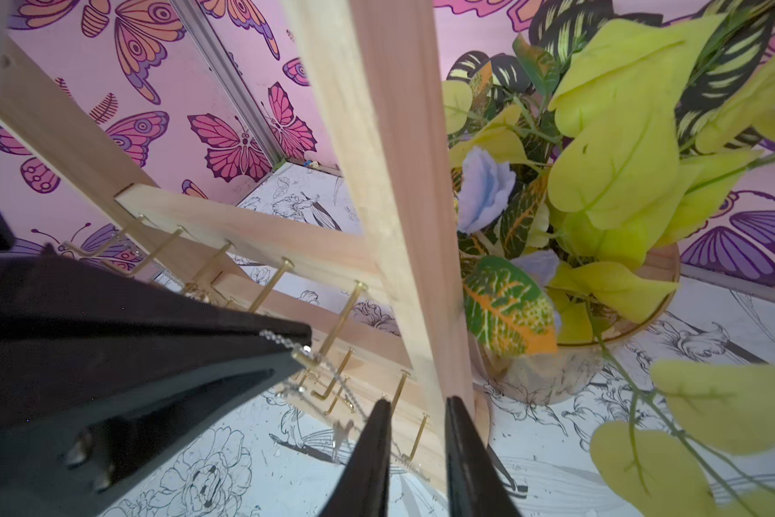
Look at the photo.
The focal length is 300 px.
1. To line the hand up with the light wooden ladder-like stand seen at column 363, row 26, how far left or right, and how far up or down?
0.008 meters to the left; 0.095 meters up.
